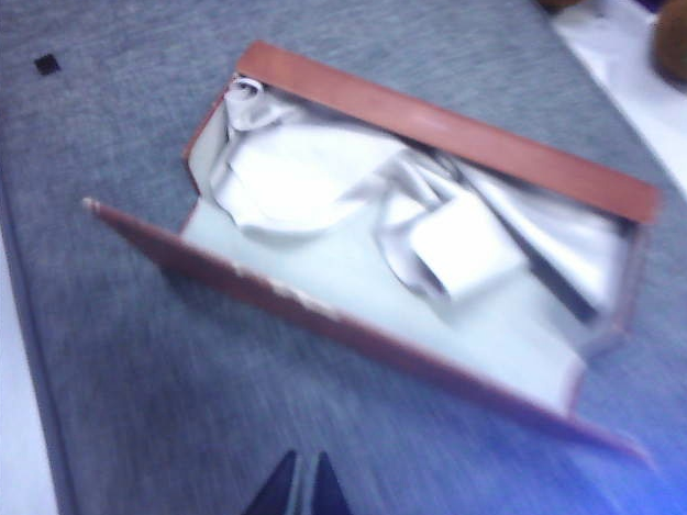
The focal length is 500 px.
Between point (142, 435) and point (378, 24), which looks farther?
point (378, 24)

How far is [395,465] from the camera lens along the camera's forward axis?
0.552ft

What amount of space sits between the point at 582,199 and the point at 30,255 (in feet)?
0.65

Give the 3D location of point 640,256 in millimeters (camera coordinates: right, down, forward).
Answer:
(99, 0, 165)

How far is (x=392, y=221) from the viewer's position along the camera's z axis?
19.5cm

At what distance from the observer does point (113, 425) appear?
16.5 centimetres

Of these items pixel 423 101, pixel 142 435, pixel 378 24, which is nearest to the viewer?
pixel 142 435

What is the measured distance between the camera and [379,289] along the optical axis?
0.622 ft

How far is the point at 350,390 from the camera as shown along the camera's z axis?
7.02 inches

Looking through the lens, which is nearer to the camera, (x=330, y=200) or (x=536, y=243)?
(x=536, y=243)

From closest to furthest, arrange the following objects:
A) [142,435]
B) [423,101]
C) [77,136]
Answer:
[142,435]
[423,101]
[77,136]

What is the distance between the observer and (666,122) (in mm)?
287

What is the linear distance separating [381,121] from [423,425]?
11.0 cm

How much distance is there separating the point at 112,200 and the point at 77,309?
0.148 ft

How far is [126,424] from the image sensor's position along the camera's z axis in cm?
16.6

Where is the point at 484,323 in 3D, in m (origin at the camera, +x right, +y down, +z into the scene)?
(0.053, 0.025, 0.185)

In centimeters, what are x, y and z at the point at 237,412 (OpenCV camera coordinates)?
(-3.6, 5.3, 17.2)

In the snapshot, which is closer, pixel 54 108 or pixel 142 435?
pixel 142 435

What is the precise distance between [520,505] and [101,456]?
0.14 meters

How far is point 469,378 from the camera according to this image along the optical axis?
0.413 feet

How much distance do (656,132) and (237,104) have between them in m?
0.24

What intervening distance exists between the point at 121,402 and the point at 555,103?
224mm

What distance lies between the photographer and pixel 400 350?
13.5cm
